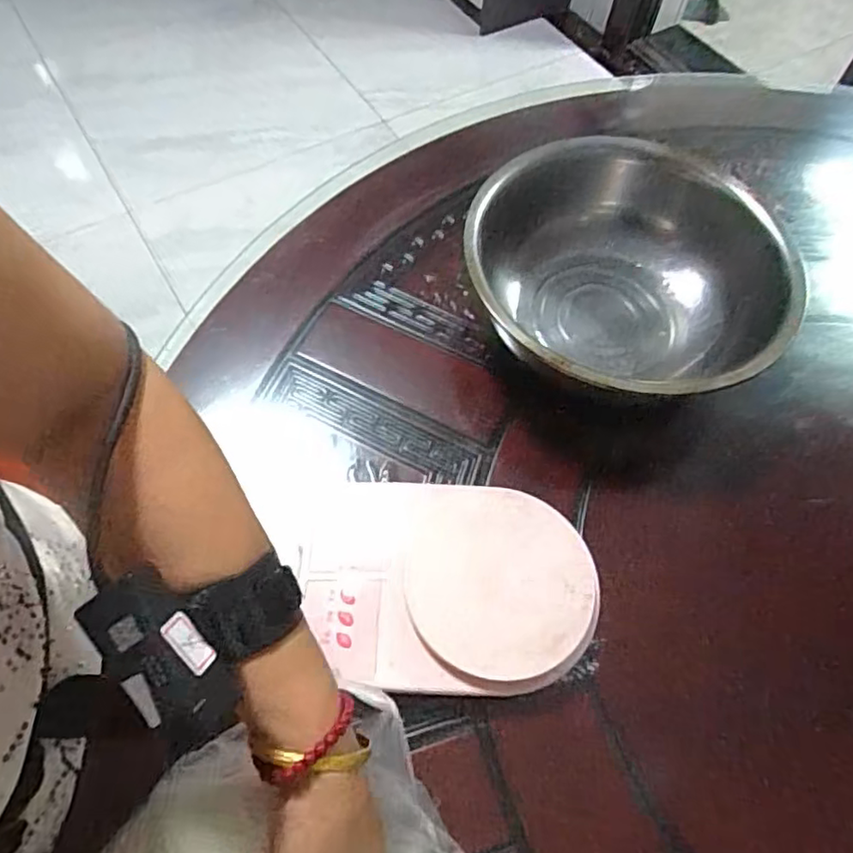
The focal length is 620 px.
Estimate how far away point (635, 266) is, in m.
0.518
